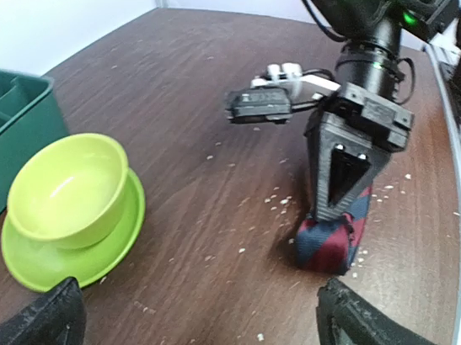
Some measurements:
<question>Would tapping the lime bowl located at <67, 195> from the left move it closer to the middle of the image?</question>
<answer>yes</answer>
<question>With columns numbered from the left edge, is the column shift that would bring the lime plate located at <38, 265> to the centre negative or positive?</question>
<answer>positive</answer>
